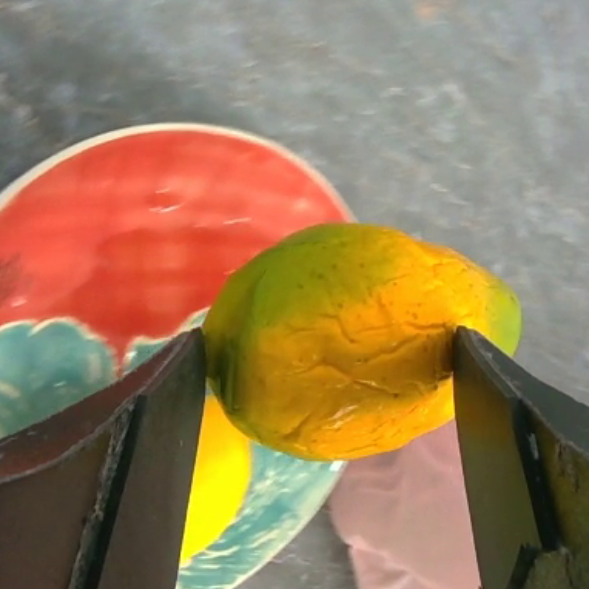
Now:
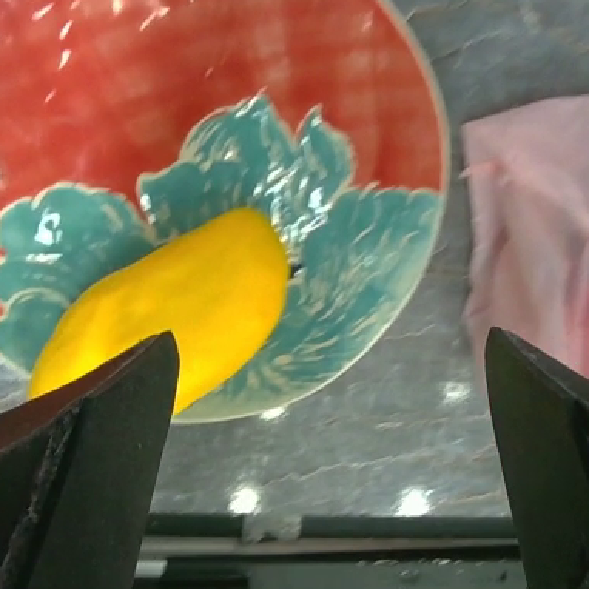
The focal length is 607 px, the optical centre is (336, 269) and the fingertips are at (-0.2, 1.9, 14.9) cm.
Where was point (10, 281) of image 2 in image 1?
out of view
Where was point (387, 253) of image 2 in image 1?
[299, 473]
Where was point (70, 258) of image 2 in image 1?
[32, 397]
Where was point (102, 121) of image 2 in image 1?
[133, 279]
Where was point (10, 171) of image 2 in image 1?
[33, 292]
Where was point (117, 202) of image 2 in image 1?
[105, 355]
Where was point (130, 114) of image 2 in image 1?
[156, 282]
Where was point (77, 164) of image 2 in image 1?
[92, 307]
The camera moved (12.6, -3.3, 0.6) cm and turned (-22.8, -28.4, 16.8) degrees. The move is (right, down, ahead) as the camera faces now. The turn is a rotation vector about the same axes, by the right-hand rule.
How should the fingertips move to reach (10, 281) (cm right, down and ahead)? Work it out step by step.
In image 1: out of view, so can't triangulate
Depth ≈ 24.5 cm
Right of the camera = (x − centre x) × depth / focal length = (10 − 336) × 24.5 / 607 = -13.2 cm
Down from the camera = (y − centre y) × depth / focal length = (281 − 269) × 24.5 / 607 = 0.5 cm
From the fingertips = (right, down, depth) − fingertips = (-13.2, 0.5, 24.5) − (-0.2, 1.9, 14.9) = (-13.0, -1.4, 9.6) cm
Is that point where the fingertips would close? no
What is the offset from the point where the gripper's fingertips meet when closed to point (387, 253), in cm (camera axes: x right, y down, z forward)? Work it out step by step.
In image 1: (299, 473)
Lens distortion: small
Corrected for the turn = (299, 473) rotated by (22.8, 28.4, -16.8) degrees = (641, 186)
Disparity in x = 641 − 387 = 254 px
Pixels from centre = 641 − 336 = 305 px
Depth = (focal length × move right − pixels from centre × move ahead) / disparity = (607 × 12.6 − 305 × 0.6) / 254 = (7648.2 − 183) / 254 = 7465.2 / 254 = 29.4 cm
Right of the camera = (x − centre x) × depth / focal length = (387 − 336) × 29.4 / 607 = 2.5 cm
Down from the camera = (y − centre y) × depth / focal length = (253 − 269) × 29.4 / 607 = -0.8 cm
From the fingertips = (right, down, depth) − fingertips = (2.5, -0.8, 29.4) − (-0.2, 1.9, 14.9) = (2.7, -2.7, 14.5) cm
Is that point where the fingertips would close? no
